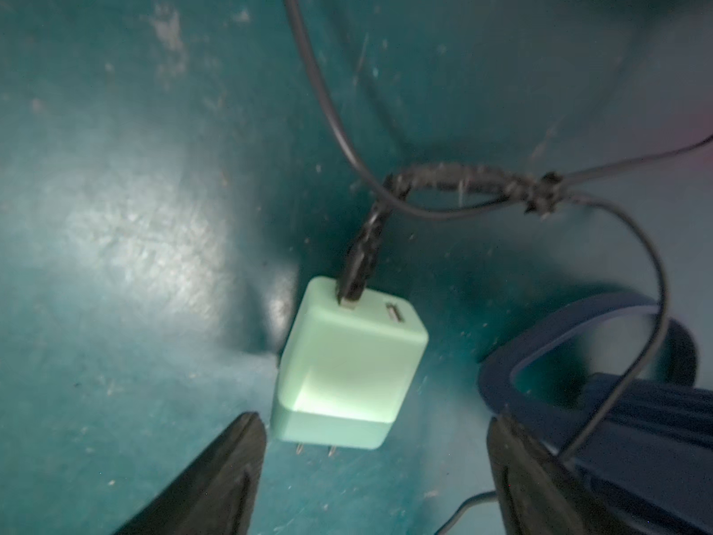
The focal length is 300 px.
Query: In this picture, how far from the camera is the surface at (538, 366)?
Result: 14.8 cm
Query: Depth check: which is nearer the camera, the surface at (525, 101) or the surface at (457, 436)?
Result: the surface at (525, 101)
Query: What's the z-distance of the surface at (535, 416) from the camera?
Result: 10.9 cm
Query: Could you estimate how far the surface at (650, 485) is from the camera?
Result: 8.0 cm
Query: Next, the distance between the surface at (525, 101) and the surface at (504, 491).
Result: 11.3 cm
Query: Based on this photo, what's the distance between the surface at (84, 193) and the surface at (535, 416)?
Result: 16.1 cm
Query: Quick one: depth of the surface at (504, 491)?
Result: 8.0 cm
Query: Q: distance between the surface at (650, 485) and the surface at (538, 366)?
Result: 7.0 cm
